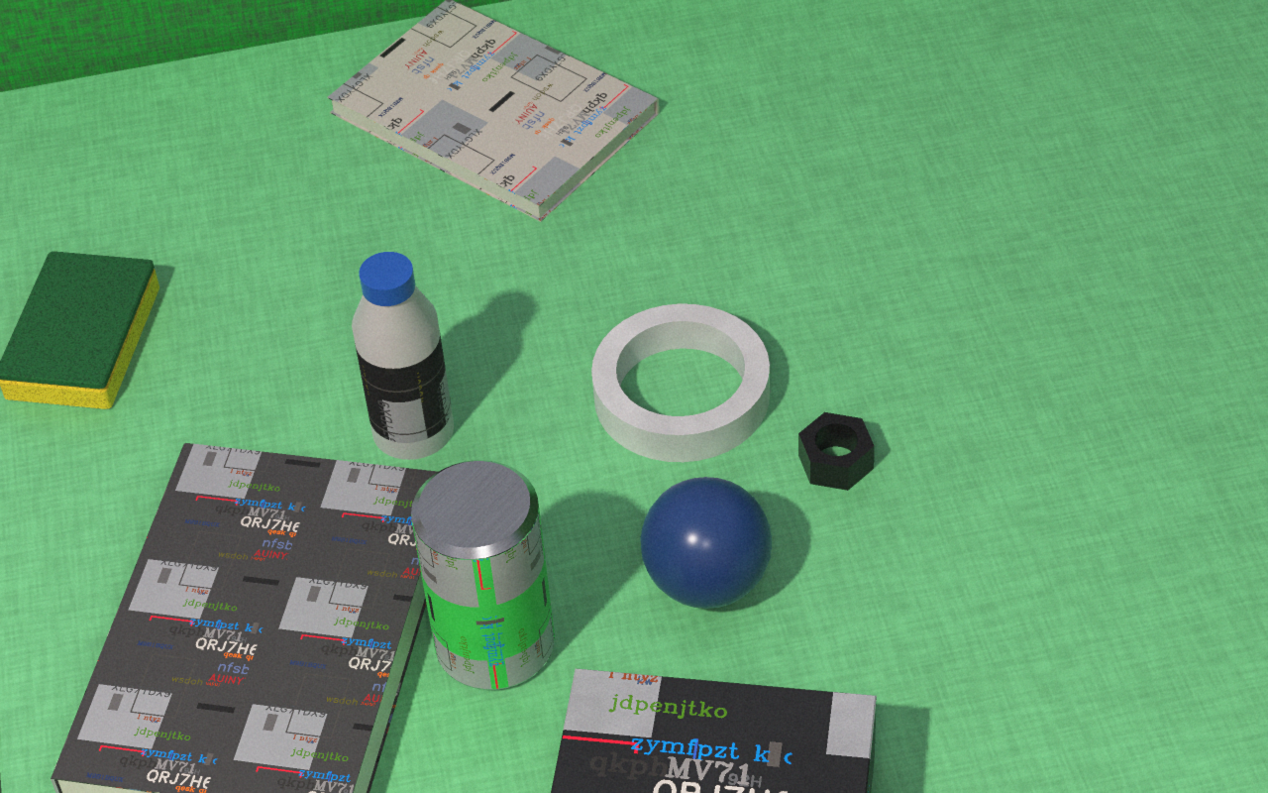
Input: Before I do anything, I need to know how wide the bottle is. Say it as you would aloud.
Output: Five centimetres
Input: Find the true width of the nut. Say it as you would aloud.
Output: Four centimetres
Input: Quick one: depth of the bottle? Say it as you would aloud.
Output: One hundred forty-five centimetres
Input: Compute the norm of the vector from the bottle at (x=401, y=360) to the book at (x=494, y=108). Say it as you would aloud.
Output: Thirty centimetres
